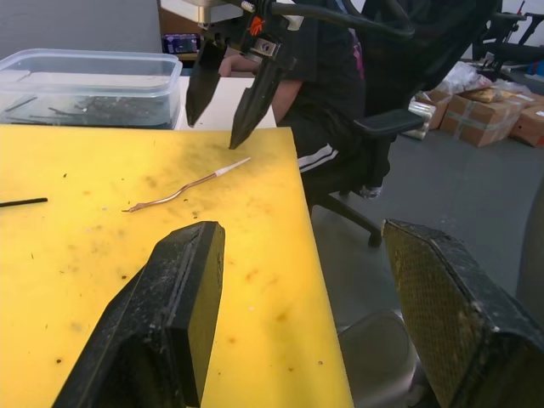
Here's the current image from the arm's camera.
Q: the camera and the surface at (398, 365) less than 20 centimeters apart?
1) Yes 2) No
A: 2
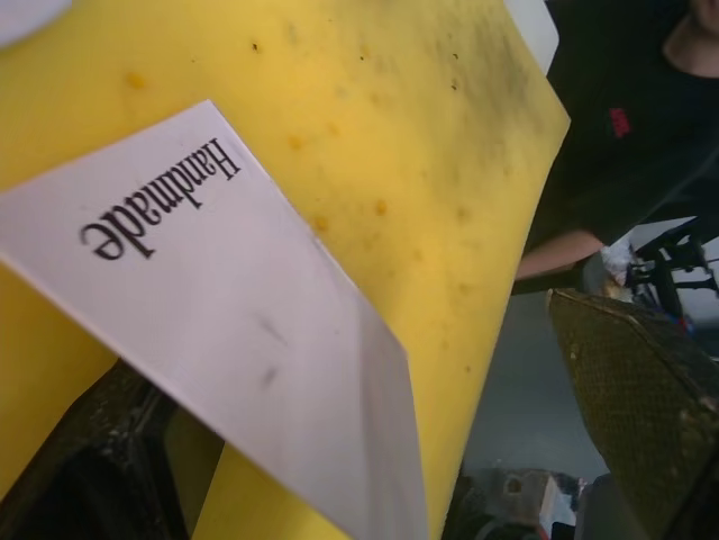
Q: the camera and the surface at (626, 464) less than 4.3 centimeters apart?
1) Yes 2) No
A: 2
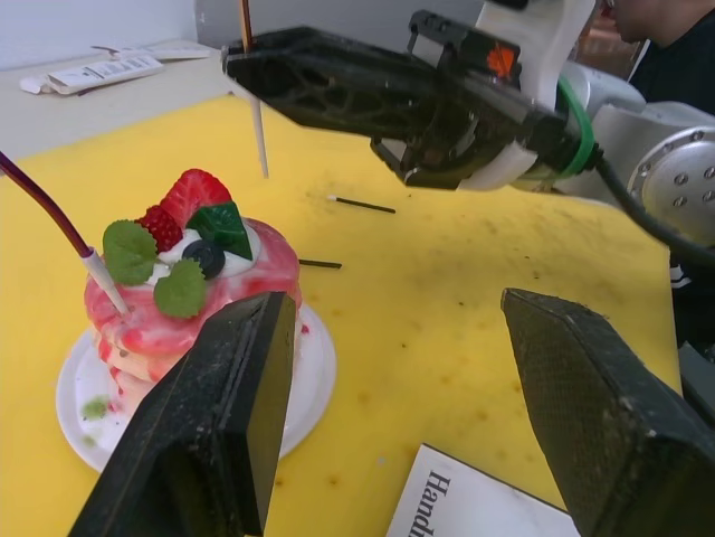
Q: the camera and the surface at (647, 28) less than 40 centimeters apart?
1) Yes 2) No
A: 2
